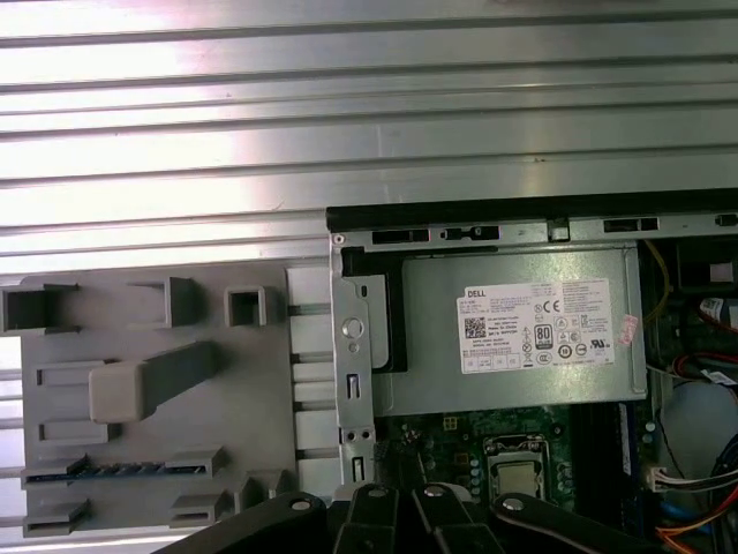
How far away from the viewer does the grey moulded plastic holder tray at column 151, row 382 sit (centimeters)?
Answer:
25 cm
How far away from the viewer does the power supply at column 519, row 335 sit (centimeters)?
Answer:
23 cm
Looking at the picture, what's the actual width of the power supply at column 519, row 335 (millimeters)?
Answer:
110 mm
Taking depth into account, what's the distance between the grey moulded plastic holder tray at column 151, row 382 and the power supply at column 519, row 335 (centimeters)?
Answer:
20 cm
